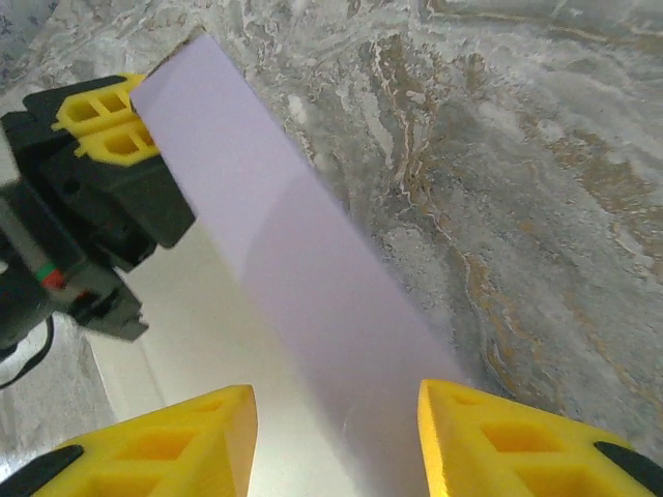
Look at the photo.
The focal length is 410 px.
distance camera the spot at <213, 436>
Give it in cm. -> I'd say 7 centimeters.
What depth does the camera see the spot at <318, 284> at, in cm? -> 12 centimeters.
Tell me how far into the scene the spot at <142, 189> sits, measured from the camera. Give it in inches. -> Close to 6 inches.
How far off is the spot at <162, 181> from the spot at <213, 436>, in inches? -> Just about 4 inches.
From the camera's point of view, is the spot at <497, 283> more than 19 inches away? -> No.
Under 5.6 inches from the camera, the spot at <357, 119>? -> No.
